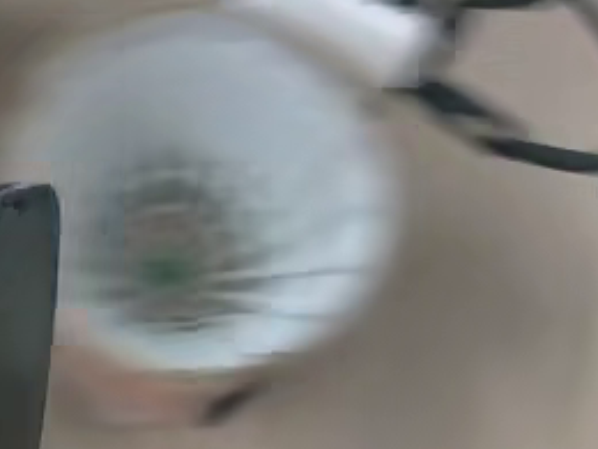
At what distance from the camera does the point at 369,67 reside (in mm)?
234

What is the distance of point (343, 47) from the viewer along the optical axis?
9.14 inches

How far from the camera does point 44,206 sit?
0.09 m

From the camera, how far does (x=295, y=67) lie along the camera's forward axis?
9.39 inches

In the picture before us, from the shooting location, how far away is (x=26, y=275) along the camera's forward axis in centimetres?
8.6

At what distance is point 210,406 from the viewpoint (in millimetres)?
280

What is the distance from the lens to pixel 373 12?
0.752 ft
